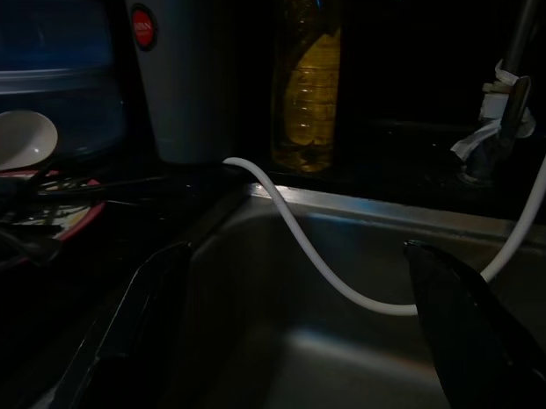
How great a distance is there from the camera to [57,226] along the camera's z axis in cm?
27.6

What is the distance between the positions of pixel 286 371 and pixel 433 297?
0.387 metres

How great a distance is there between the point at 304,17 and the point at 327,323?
0.359 m

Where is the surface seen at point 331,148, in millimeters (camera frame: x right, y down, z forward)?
(72, -69, 437)

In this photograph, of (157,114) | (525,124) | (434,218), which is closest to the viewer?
(525,124)

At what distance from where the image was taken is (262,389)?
41.5 cm

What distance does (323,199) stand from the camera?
1.345ft

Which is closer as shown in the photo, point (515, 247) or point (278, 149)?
point (515, 247)

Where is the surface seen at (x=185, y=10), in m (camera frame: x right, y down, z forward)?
(-0.092, -0.204, 0.366)

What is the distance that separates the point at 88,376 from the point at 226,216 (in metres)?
0.338

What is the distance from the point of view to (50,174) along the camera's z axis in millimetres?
356

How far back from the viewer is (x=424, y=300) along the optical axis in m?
0.096

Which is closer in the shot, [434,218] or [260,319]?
[434,218]

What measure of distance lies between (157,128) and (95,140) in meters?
0.099

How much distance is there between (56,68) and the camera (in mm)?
413

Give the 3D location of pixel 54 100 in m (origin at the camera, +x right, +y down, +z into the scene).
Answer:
(-0.268, -0.128, 0.428)

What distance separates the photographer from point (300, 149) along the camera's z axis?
1.465 feet

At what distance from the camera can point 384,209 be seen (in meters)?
0.390

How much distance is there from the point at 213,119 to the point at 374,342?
1.099ft

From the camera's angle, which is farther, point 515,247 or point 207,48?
point 207,48

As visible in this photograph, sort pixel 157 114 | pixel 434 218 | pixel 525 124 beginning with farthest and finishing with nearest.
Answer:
pixel 157 114, pixel 434 218, pixel 525 124

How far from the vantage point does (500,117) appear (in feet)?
1.107

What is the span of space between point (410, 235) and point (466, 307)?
318 mm
